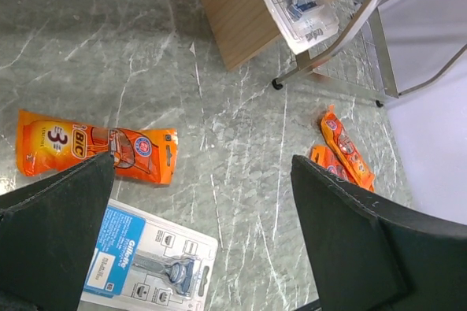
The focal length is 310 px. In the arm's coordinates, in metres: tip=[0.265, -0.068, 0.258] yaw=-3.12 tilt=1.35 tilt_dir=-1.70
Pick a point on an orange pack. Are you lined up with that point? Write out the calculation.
Orange pack: pixel (51, 143)
Going straight down, the gripper lands at: (84, 214)
Error right in the image ≈ -0.052 m
Error up in the image ≈ 0.061 m
Image right, in the arm's axes = (cos(yaw), sin(yaw)) = (cos(-3.12), sin(-3.12)) = (-1.000, -0.022)
Image up, in the arm's axes = (-sin(yaw), cos(yaw)) = (0.022, -1.000)
Move = error right × image right + error up × image up = -0.052 × (-1.000, -0.022) + 0.061 × (0.022, -1.000) = (0.053, -0.060) m
Goal = tip + move = (0.265, -0.068) + (0.053, -0.060) = (0.318, -0.128) m
Length of the move = √(0.053² + (-0.060)²) = 0.080 m
Lined up (within 0.02 m)? 0.080 ≥ 0.02, so no
